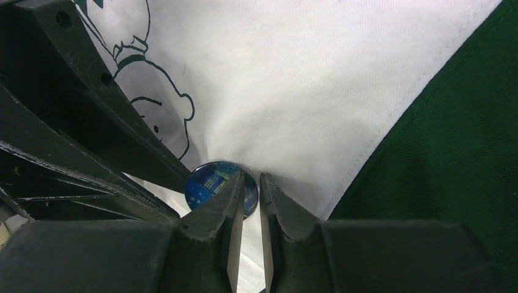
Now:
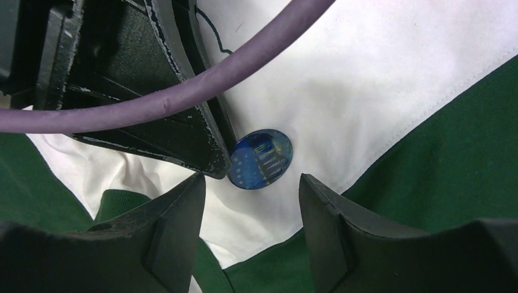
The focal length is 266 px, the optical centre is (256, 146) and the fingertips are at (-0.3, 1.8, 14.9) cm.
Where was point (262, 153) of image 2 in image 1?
[215, 187]
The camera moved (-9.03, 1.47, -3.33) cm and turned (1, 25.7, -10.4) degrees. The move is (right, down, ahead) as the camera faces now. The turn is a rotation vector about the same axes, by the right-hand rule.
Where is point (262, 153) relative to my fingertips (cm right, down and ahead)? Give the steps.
Same point in image 1: (215, 187)
Lens distortion: small
Without the rotation = (215, 187) rotated by (-1, -25.7, 10.4) degrees = (64, 179)
Disparity in x = 64 - 262 = -198 px
Pixels from centre = 64 - 256 = -192 px
Depth = (focal length × move right - pixels from centre × move ahead) / disparity = (266 × (-9.03) - (-192) × (-3.33)) / (-198) = (-2401.98 - 639.36) / (-198) = -3041.34 / (-198) = 15.4 cm
Right of the camera = (x - centre x) × depth / focal length = (262 - 256) × 15.4 / 266 = 0.3 cm
Down from the camera = (y - centre y) × depth / focal length = (153 - 146) × 15.4 / 266 = 0.4 cm
Offset = (right, down, depth) - fingertips = (0.3, 0.4, 15.4) - (-0.3, 1.8, 14.9) = (0.6, -1.4, 0.5) cm
Would the fingertips close on that exact spot? maybe
